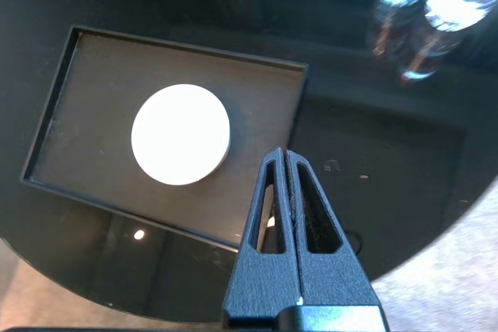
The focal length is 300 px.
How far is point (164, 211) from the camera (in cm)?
40.2
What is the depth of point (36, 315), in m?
1.11
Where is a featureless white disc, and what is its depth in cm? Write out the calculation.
Position in the image: (180, 134)
Edges: (180, 84), (180, 185)
Apparent size = 185 - 84 = 101 px
Real size: about 12.9 cm
Depth = focal length * real size / apparent size = 300 * 12.9 / 101 = 38.3 cm
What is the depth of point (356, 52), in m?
0.40
